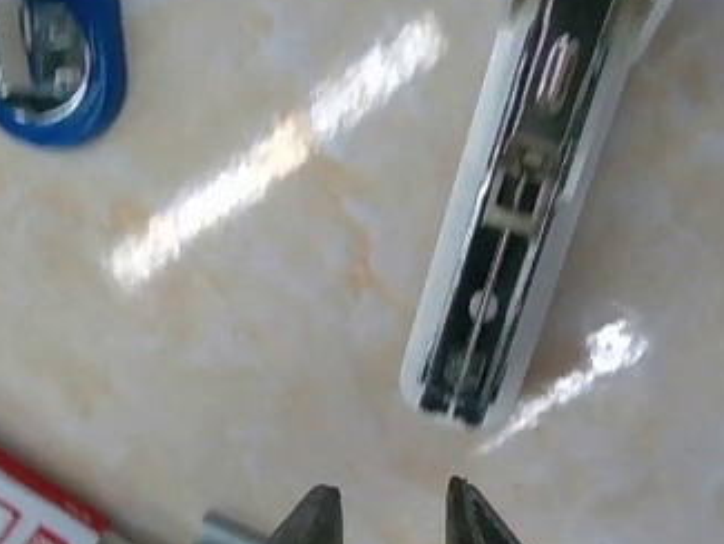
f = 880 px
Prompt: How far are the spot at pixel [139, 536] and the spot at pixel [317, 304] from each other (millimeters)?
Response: 88

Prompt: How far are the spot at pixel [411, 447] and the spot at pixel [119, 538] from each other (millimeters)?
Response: 89

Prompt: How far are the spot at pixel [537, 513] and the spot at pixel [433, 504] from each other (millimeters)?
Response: 28

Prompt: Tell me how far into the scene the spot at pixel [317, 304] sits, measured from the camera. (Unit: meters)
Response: 0.225

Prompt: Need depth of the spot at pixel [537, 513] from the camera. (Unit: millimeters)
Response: 225

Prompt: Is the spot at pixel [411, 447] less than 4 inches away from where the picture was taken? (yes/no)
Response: no

